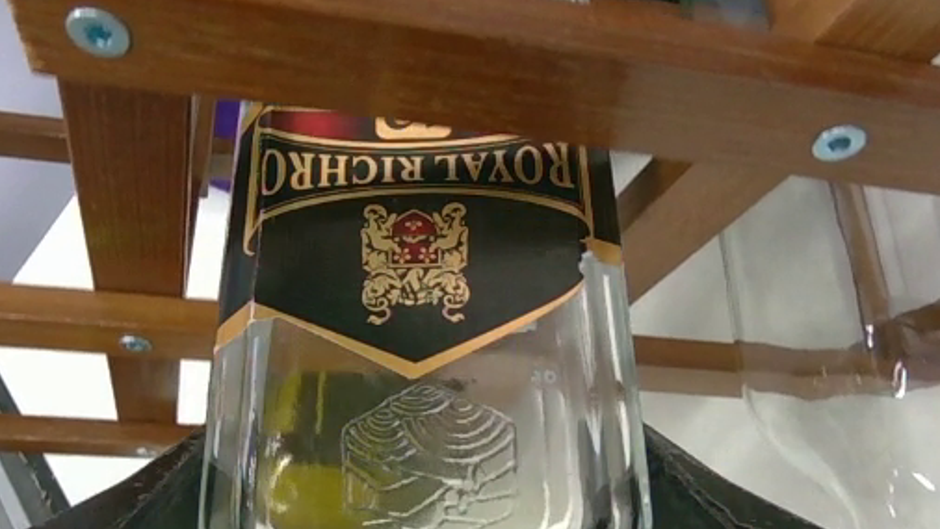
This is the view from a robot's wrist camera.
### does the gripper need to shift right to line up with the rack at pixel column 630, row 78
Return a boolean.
true

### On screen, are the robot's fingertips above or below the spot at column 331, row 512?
above

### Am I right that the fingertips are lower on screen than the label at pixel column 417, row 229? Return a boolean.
true

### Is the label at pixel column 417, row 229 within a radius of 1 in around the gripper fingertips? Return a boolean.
false

